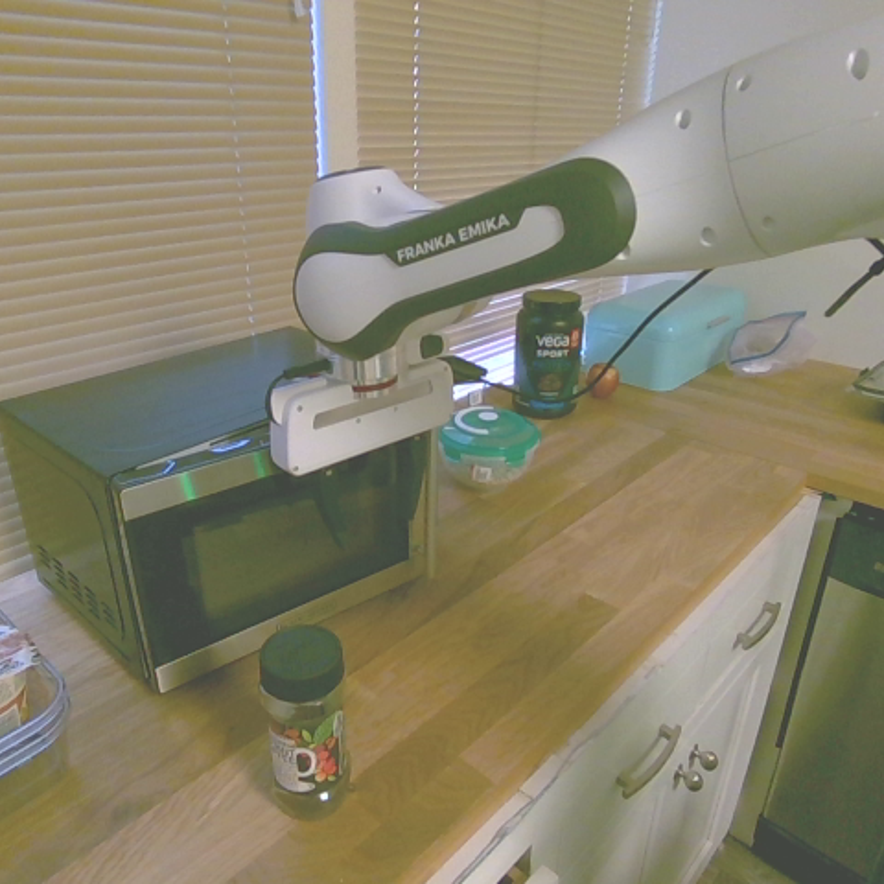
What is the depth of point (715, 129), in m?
0.389
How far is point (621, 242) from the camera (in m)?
0.415
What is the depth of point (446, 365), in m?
0.729
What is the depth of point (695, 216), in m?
0.405
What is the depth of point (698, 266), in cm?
43.9
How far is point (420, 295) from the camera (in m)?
0.481
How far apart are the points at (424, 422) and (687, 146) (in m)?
0.393
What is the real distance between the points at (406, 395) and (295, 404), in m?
0.125
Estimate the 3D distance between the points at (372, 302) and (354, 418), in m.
0.201
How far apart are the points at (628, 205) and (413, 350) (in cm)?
29.9
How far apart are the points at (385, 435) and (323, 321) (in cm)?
21.2
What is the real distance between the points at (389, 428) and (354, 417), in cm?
4.5
